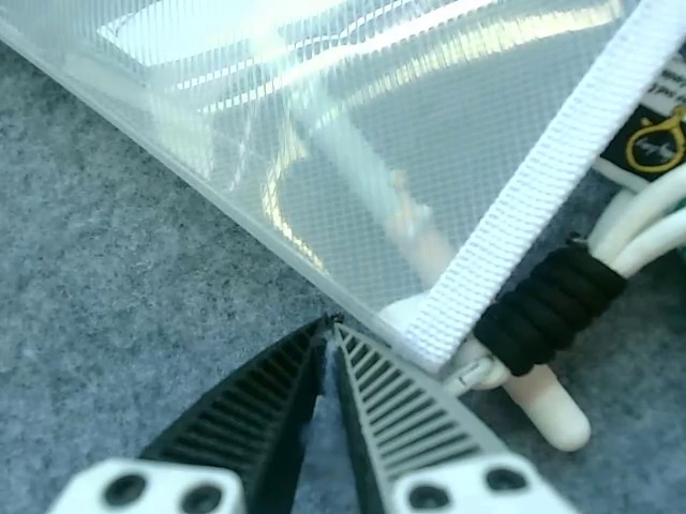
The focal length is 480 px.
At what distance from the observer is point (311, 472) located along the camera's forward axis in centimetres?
13.7

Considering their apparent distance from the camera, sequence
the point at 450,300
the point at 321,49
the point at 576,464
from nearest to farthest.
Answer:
the point at 450,300 → the point at 576,464 → the point at 321,49

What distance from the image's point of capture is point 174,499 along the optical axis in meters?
0.068

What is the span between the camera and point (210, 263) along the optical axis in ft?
0.488

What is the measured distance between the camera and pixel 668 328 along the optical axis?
12.2cm

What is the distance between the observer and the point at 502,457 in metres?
0.075

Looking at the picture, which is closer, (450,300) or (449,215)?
(450,300)

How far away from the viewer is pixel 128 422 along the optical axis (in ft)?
0.491

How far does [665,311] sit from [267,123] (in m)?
0.117

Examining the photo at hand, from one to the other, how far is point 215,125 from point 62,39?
0.072 meters

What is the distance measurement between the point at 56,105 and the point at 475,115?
13.9cm

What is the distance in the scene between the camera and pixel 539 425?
0.120m

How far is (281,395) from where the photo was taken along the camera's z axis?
0.330ft

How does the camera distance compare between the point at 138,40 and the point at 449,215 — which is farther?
the point at 138,40

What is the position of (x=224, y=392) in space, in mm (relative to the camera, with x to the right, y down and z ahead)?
(-24, 28, 100)

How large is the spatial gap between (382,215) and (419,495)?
0.077 meters

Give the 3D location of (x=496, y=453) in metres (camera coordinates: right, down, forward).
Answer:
(0.025, 0.032, 0.078)

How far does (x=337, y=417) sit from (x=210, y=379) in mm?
40

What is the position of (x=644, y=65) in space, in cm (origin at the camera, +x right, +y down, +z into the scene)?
(5.7, -3.6, 9.1)

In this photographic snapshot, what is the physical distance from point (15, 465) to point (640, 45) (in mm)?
206

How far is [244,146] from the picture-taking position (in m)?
0.140

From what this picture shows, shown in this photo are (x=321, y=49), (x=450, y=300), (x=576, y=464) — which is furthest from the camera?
(x=321, y=49)

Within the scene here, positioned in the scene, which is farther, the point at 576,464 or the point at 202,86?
the point at 202,86
